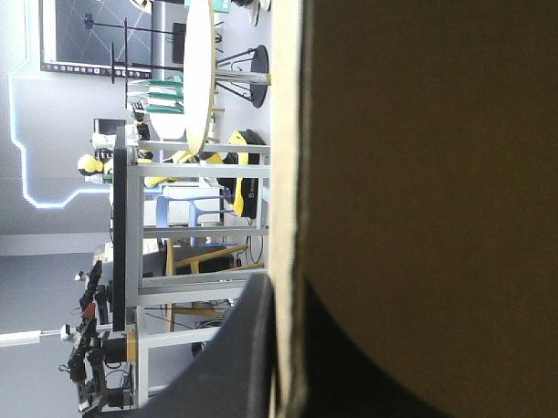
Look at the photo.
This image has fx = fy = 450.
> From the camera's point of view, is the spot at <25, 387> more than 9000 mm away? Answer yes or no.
no
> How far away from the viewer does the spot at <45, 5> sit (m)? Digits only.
5.208
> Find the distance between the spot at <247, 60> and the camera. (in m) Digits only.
3.917
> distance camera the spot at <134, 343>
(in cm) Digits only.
200.3
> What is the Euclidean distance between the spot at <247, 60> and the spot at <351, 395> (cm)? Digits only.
408.5
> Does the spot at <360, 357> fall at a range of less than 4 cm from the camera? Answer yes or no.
no
